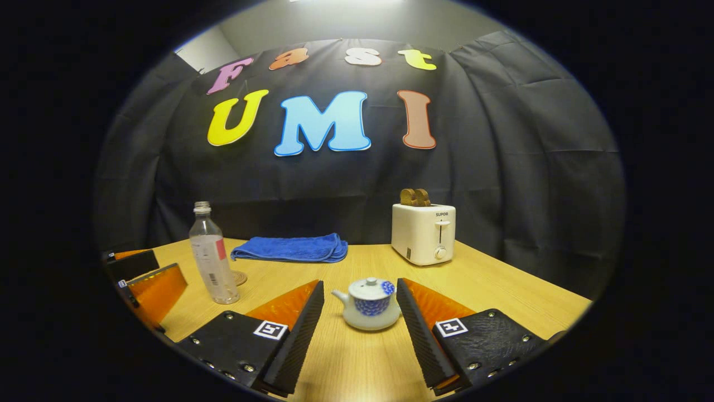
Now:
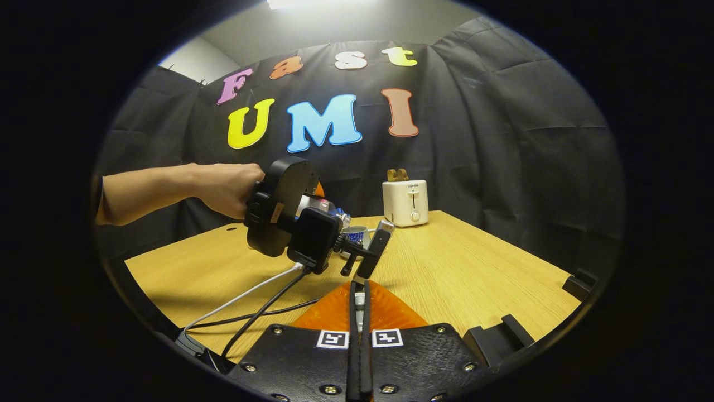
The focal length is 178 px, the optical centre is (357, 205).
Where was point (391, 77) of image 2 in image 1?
[408, 79]
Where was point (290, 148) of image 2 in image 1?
[278, 151]
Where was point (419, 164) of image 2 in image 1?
[435, 183]
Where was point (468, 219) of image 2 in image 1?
[489, 251]
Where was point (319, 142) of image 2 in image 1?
[315, 145]
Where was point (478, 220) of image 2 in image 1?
[497, 251]
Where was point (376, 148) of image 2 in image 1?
[386, 160]
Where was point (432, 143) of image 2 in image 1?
[450, 160]
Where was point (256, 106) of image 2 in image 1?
[247, 97]
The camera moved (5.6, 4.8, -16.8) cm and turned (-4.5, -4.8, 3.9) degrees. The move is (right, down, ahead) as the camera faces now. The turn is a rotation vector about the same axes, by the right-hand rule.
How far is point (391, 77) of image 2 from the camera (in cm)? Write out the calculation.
In image 1: (408, 79)
Lens distortion: too large to triangulate
Depth by eye: about 70.3 cm
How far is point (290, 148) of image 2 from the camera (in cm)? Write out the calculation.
In image 1: (278, 151)
Lens distortion: too large to triangulate
Depth by eye: about 74.9 cm
